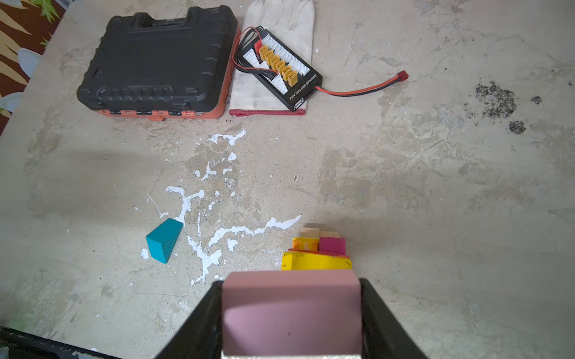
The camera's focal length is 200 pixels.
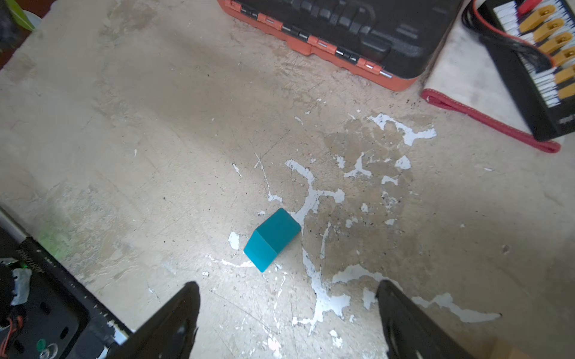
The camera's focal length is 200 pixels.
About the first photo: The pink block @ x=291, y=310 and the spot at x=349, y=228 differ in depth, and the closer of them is the pink block @ x=291, y=310.
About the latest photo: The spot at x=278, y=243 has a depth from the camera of 184 millimetres.
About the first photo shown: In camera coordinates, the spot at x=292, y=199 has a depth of 293 millimetres.
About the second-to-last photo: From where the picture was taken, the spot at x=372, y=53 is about 341 millimetres away.
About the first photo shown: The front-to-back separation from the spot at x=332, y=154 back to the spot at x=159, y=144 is 63 millimetres.
